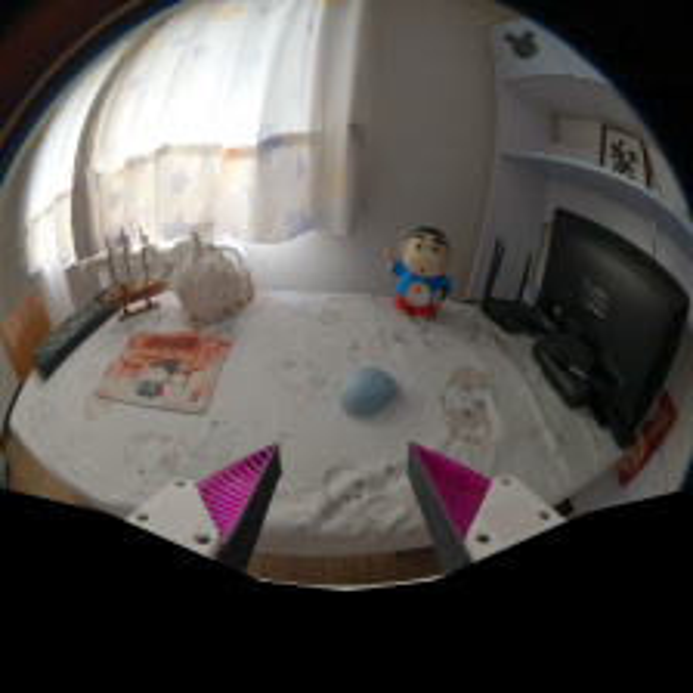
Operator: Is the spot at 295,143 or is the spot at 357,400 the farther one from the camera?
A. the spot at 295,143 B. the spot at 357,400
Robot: A.
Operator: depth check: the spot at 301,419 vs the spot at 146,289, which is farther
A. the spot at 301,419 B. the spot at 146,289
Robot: B.
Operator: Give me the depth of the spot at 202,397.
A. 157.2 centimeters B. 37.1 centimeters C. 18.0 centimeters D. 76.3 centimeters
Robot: B.
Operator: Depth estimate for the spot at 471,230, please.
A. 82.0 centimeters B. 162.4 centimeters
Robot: A.
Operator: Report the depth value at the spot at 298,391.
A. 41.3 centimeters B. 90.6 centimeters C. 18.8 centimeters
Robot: A.
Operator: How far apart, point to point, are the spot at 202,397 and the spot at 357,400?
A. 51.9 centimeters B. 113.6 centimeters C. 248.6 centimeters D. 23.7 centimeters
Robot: D.
